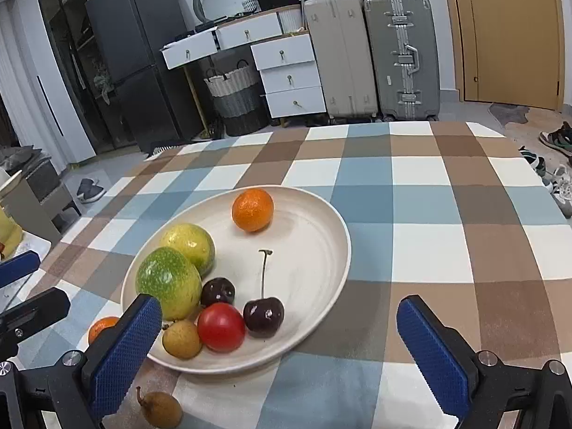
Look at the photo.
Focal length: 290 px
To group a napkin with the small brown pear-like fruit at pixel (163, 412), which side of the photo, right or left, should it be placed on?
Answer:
Left.
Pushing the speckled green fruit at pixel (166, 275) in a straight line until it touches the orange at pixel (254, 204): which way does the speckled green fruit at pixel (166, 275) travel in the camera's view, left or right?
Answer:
Right.
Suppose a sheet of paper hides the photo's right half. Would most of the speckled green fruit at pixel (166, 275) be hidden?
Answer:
No.
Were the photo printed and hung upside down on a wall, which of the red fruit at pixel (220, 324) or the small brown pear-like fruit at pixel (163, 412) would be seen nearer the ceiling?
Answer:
The small brown pear-like fruit.
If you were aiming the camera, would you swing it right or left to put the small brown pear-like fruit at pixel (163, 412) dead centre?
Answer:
Left.
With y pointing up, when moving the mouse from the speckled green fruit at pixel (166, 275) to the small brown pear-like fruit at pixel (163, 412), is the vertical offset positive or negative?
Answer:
Negative.
